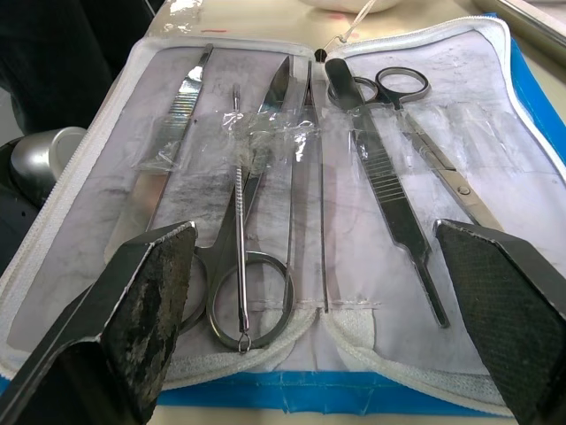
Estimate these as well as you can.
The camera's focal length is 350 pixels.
which one closer to camera, the spot at (142, 321) or the instruments seen at (323, 186)?
Answer: spot at (142, 321)
Estimate how far from the lens the spot at (378, 395) is. Report lengths in centimetres. Digits only.
Answer: 8.1
Estimate depth: the spot at (249, 391). Report lengths in centimetres. Digits only.
Answer: 8.3
